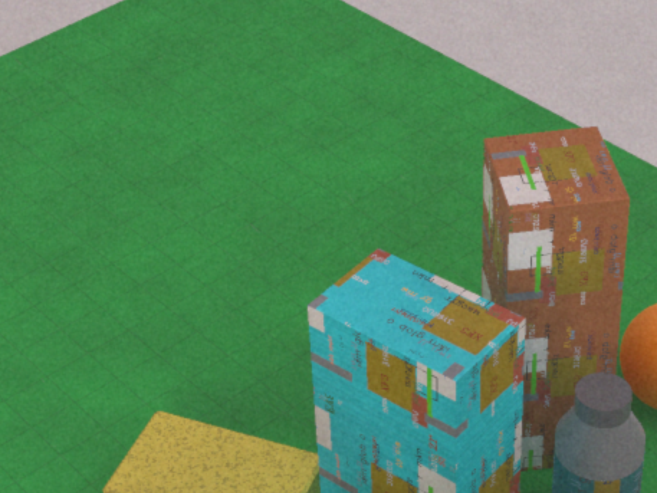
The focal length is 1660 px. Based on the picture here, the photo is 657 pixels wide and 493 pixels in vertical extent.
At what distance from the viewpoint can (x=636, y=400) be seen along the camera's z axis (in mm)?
1057

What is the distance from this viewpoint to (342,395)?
2.959ft

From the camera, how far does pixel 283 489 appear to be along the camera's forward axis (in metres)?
0.964

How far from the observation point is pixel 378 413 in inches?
34.96

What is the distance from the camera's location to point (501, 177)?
911 mm

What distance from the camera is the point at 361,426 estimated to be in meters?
0.905

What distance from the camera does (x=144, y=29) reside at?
4.724ft

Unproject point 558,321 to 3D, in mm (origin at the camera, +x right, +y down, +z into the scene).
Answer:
(128, 42, 940)

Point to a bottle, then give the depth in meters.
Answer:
(597, 470), 0.913 meters

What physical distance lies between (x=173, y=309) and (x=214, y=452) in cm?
17.8

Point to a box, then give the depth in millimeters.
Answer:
(555,265), 914 millimeters

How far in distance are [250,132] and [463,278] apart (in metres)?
0.242

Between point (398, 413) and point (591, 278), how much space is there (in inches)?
5.38

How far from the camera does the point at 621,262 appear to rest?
0.919 metres

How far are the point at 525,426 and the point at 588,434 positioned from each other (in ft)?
0.270

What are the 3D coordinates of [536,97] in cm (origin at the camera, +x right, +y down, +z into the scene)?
(36.0, -25.9, 289.9)
